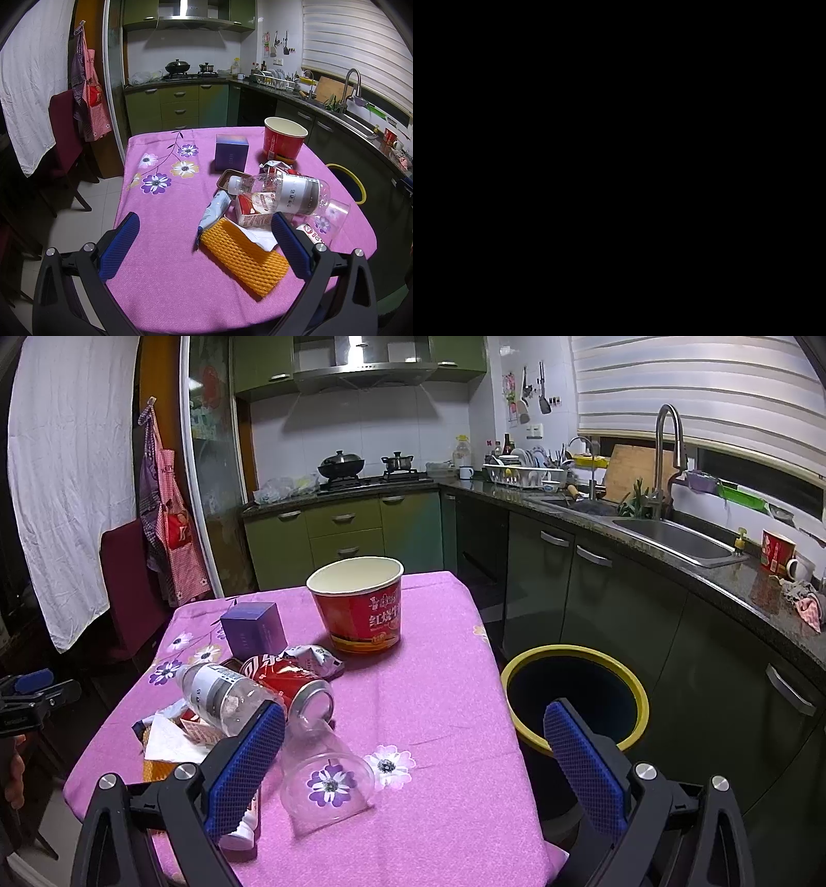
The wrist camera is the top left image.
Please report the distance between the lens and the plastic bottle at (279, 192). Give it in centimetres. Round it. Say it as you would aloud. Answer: Twenty-two centimetres.
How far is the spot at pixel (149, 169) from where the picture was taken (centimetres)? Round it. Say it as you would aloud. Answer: Forty centimetres.
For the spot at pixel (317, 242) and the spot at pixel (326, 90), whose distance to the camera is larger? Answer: The spot at pixel (326, 90).
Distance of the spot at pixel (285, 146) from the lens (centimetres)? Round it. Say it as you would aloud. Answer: Thirty-eight centimetres.
